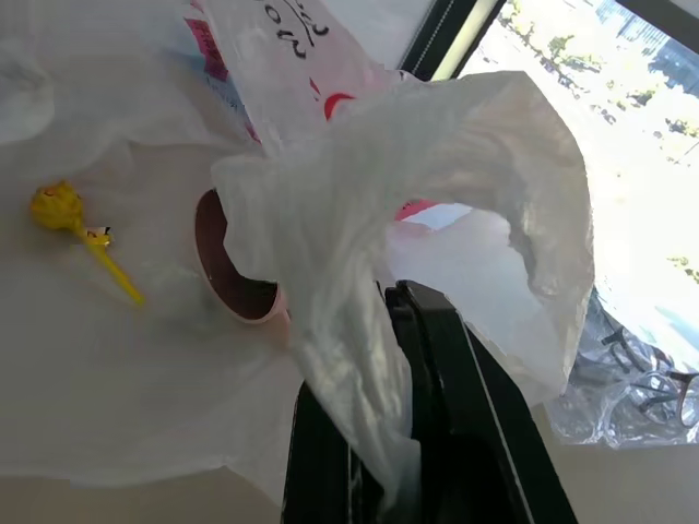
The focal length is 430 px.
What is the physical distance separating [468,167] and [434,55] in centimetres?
71.2

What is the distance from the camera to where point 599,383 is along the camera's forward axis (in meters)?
0.345

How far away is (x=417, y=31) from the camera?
28.32 inches

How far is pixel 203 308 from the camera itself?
26.2cm

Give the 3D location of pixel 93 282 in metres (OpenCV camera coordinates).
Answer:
(-0.143, 0.012, 0.245)

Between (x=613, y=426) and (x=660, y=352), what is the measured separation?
0.083m

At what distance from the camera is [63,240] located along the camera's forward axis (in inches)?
9.96

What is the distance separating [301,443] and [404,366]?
19mm

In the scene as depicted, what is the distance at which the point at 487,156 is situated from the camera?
10.0 centimetres

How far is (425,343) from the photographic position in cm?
6.9

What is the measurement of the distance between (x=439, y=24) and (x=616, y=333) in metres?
0.567

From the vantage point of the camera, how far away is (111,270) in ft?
0.822

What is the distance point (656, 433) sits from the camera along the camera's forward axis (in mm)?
351

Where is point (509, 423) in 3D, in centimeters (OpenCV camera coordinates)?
(2.3, 2.2, 5.9)

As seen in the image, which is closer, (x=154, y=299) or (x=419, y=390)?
(x=419, y=390)

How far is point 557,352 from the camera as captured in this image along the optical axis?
117 mm

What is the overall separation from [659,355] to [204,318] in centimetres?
36.7

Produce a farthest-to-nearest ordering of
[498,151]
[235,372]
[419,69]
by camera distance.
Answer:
[419,69], [235,372], [498,151]

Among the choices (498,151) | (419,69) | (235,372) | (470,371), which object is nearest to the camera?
(470,371)

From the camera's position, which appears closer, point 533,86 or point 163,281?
point 533,86

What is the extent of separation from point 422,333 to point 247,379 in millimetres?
193

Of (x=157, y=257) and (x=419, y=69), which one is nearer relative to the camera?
(x=157, y=257)

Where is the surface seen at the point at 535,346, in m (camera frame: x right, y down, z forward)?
(0.053, 0.023, 0.119)
